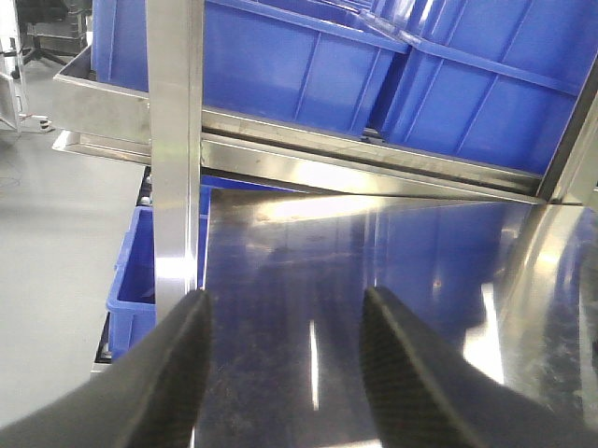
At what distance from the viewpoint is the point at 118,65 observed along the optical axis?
26.36 inches

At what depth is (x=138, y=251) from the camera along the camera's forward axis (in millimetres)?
983

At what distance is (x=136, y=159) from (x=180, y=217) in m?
0.105

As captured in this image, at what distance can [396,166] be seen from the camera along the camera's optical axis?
0.737m

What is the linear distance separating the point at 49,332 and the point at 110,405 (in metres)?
1.468

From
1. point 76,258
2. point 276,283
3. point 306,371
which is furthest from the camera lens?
point 76,258

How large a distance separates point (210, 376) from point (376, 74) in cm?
54.2

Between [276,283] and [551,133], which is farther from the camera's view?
[551,133]

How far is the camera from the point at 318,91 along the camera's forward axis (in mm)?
741

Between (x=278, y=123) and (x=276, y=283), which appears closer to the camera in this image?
(x=276, y=283)

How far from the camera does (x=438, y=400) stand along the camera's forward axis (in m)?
0.072

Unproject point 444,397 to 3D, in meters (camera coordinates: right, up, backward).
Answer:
(0.025, -0.030, -0.072)

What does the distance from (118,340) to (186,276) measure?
238 millimetres

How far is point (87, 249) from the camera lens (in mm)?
1679

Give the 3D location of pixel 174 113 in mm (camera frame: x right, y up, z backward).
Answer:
(-140, 116, -587)

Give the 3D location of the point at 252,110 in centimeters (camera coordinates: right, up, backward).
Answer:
(-5.1, 15.3, -74.7)

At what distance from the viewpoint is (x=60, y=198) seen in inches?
77.36

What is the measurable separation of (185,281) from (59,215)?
4.514ft

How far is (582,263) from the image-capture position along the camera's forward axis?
0.596 metres

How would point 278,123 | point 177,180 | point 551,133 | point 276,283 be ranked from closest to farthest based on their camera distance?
point 276,283, point 177,180, point 278,123, point 551,133

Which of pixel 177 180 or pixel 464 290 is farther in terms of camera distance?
pixel 177 180

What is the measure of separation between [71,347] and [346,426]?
1.175 m

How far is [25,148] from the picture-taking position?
2.311m
